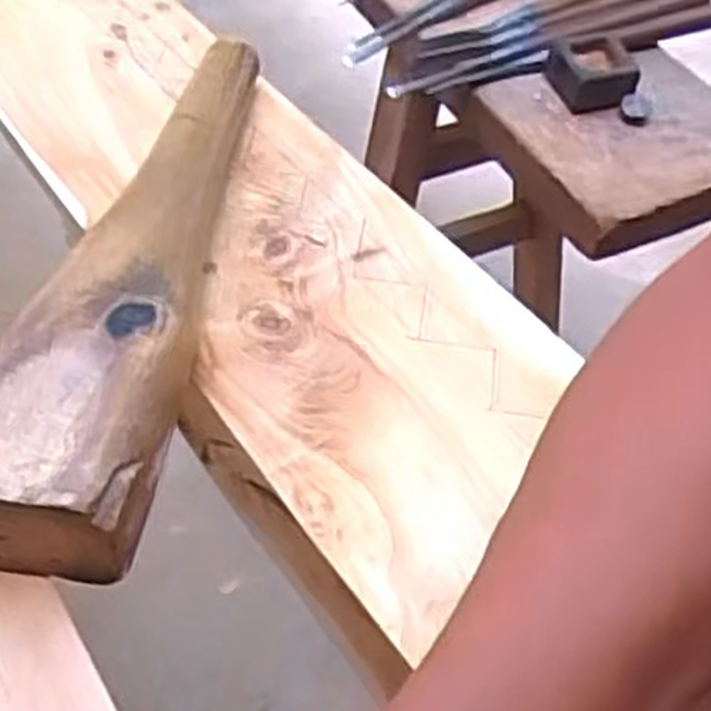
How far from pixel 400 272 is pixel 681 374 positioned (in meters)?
0.191

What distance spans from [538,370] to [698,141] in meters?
0.339

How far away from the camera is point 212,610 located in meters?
0.934

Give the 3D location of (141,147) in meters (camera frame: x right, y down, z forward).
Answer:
(-0.100, -0.097, 0.475)

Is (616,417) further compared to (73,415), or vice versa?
(73,415)

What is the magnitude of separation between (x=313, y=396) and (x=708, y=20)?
0.517 metres

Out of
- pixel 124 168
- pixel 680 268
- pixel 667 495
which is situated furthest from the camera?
pixel 124 168

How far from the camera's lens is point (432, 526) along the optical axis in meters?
0.353

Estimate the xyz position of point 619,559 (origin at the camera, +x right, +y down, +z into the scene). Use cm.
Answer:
(5.7, 4.4, 22.5)

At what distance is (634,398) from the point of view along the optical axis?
0.819ft

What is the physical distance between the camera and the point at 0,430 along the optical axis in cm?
31.7

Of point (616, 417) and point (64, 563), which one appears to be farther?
point (64, 563)

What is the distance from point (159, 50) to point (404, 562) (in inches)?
12.38

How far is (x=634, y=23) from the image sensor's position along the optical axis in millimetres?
727

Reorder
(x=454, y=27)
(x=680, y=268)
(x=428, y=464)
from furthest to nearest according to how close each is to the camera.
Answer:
(x=454, y=27) → (x=428, y=464) → (x=680, y=268)

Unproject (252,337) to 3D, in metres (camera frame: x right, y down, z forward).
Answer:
(-0.041, -0.007, 0.403)

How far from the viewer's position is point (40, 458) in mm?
314

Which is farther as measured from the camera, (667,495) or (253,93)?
(253,93)

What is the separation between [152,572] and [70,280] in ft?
2.087

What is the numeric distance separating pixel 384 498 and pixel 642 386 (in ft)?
0.426

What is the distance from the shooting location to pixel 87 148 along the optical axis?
47.5 centimetres

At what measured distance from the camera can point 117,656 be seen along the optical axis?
955 mm

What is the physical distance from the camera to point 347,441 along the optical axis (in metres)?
0.373
